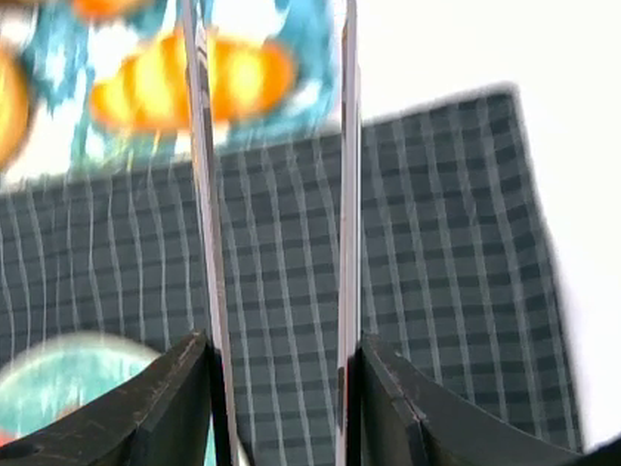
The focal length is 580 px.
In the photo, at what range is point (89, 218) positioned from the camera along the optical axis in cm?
38.6

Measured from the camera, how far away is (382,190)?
0.343m

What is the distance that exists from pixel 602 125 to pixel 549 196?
46 millimetres

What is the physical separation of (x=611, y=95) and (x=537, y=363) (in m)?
0.149

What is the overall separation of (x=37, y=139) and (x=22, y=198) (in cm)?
4.3

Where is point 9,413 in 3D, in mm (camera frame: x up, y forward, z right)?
(-123, 382, -206)

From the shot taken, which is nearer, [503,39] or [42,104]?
[503,39]

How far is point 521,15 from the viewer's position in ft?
1.085

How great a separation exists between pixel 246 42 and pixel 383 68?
0.081m

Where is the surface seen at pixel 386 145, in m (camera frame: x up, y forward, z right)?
(0.050, 0.344, 0.044)

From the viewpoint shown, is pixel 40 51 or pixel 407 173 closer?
pixel 407 173

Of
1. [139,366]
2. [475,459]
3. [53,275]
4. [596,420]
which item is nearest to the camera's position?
[475,459]

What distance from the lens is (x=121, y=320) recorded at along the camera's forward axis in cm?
37.5

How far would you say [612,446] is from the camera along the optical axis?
3.8 centimetres

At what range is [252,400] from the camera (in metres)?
0.355

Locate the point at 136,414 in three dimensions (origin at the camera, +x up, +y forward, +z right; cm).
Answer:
(-2.8, 8.7, -2.7)

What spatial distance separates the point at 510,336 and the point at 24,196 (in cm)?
33.2

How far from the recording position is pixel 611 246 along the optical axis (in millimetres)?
318

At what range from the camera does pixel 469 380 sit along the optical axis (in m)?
0.329

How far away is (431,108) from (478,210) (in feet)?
0.211

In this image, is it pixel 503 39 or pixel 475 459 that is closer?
pixel 475 459

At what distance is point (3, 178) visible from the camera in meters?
0.403

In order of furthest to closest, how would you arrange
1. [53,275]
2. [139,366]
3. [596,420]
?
[53,275] → [139,366] → [596,420]
